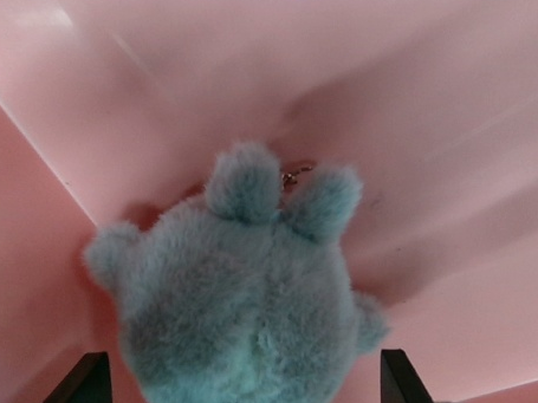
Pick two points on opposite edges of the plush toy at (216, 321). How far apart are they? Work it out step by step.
Real size ≈ 7.8 cm
Edges: (125, 360), (345, 267)
Apparent size = √((345 - 125)² + (360 - 267)²) = 239 px
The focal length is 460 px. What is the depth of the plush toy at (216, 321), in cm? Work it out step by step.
Depth = focal length · real size / apparent size = 460 · 7.8 / 239 = 15.0 cm
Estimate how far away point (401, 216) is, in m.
0.19
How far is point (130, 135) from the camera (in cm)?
17.8
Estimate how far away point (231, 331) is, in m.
0.14
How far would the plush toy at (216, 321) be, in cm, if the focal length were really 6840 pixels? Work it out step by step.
Depth = focal length · real size / apparent size = 6840 · 7.8 / 239 = 223.2 cm
